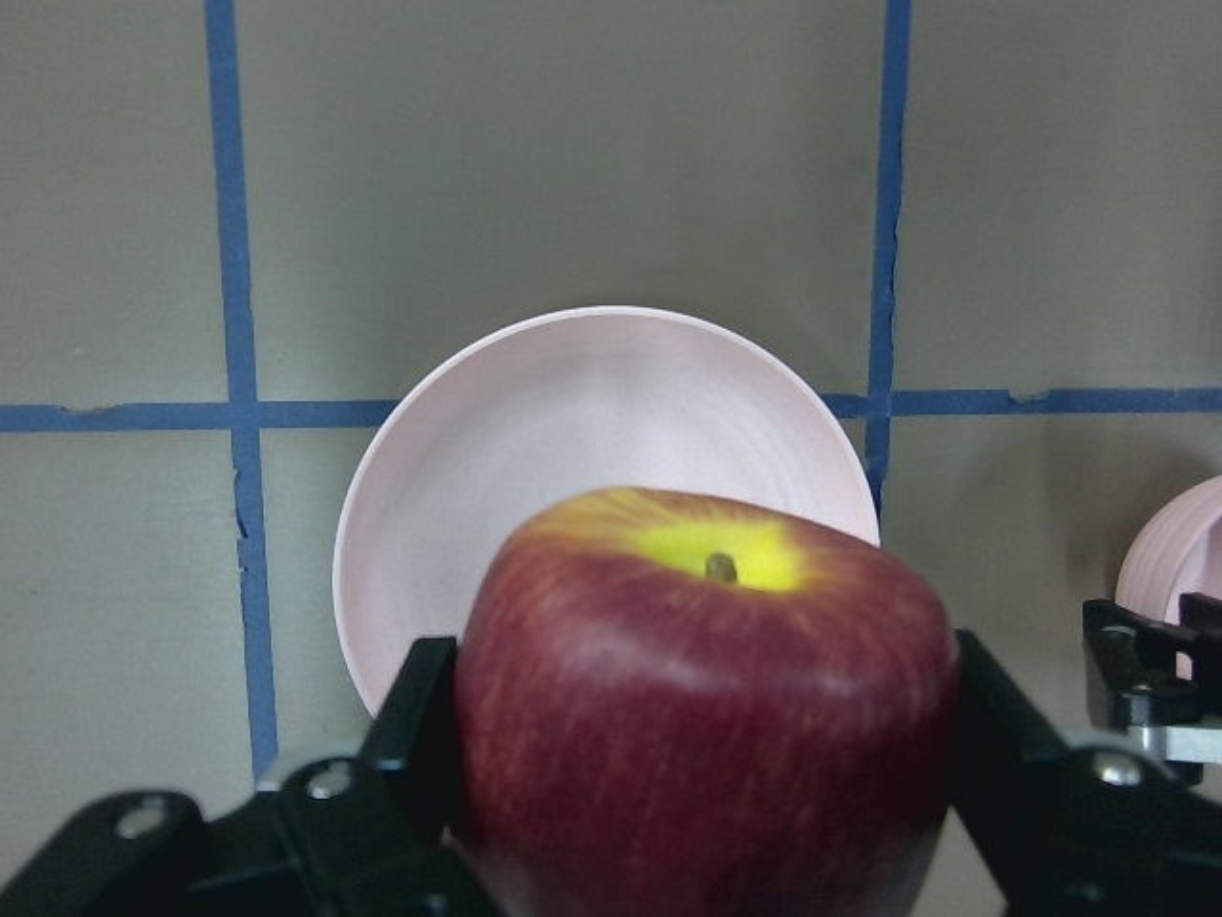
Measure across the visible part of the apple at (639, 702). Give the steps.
Actual size ≈ 6.8 cm
Opposite edges: (455, 702), (955, 702)
Apparent size = 955 - 455 = 500 px
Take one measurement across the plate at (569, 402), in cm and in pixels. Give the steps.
Actual size ≈ 17.5 cm
Opposite edges: (334, 554), (814, 394)
Apparent size = sqrt((814 - 334)^2 + (554 - 394)^2) = 506 px
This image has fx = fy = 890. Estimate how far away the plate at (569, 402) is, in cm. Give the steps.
Depth = focal length * actual size / apparent size = 890 * 17.5 / 506 = 30.8 cm
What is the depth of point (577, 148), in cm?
32.2
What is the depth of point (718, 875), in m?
0.10
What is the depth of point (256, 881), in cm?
9.6
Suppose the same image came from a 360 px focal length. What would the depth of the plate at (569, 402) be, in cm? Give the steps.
Depth = focal length * actual size / apparent size = 360 * 17.5 / 506 = 12.5 cm
